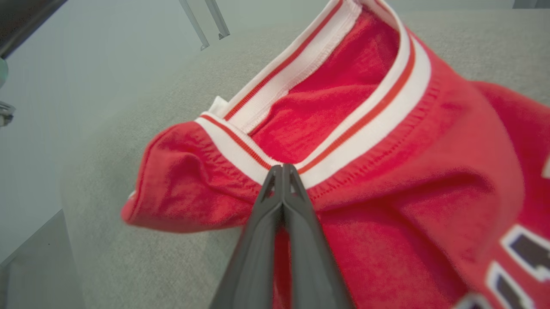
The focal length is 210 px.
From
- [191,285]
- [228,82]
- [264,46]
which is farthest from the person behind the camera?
[264,46]

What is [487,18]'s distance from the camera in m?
0.212

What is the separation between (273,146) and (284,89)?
0.134 ft

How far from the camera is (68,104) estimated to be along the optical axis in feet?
2.270

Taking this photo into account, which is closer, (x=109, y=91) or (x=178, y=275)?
(x=178, y=275)

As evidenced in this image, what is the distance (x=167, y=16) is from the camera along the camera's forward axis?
0.832m

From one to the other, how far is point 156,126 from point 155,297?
208mm

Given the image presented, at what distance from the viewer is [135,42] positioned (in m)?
0.779

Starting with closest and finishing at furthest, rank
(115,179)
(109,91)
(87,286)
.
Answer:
(87,286) < (115,179) < (109,91)

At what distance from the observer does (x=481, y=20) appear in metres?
0.213

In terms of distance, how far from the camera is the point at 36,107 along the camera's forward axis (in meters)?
0.630

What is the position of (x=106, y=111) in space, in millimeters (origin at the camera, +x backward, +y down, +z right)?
(-772, -155, -622)

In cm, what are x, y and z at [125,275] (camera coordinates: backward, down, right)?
(-15.5, 9.2, -11.1)

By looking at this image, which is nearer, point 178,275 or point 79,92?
point 178,275

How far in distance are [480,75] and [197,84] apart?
0.323 m

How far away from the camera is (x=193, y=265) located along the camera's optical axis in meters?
0.136

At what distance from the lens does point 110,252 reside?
0.577 ft

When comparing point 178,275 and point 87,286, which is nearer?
point 178,275

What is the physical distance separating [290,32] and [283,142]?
29.0cm

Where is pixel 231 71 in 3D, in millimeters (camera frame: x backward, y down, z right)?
(-312, -121, -63)

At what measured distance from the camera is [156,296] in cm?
13.4

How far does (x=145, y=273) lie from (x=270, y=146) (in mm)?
128

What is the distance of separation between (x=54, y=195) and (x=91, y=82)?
43.7 cm
